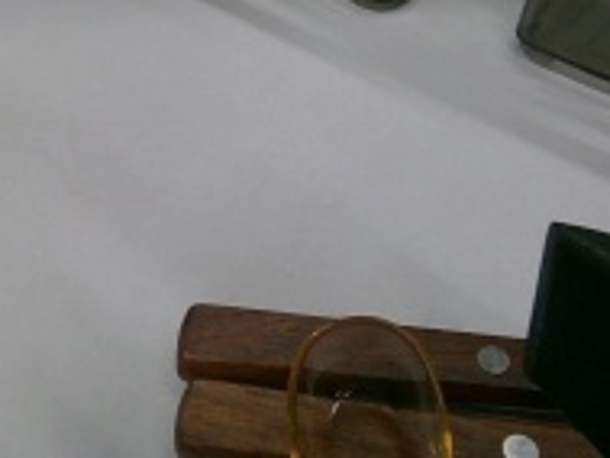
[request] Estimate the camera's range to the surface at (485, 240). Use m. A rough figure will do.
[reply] I'd say 0.17 meters.
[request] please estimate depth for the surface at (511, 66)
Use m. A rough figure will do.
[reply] 0.22 meters, roughly.
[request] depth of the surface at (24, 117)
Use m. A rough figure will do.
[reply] It's 0.20 meters away.
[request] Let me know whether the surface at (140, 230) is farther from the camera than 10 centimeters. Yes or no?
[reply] Yes.
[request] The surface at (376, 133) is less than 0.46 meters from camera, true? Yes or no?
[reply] Yes.
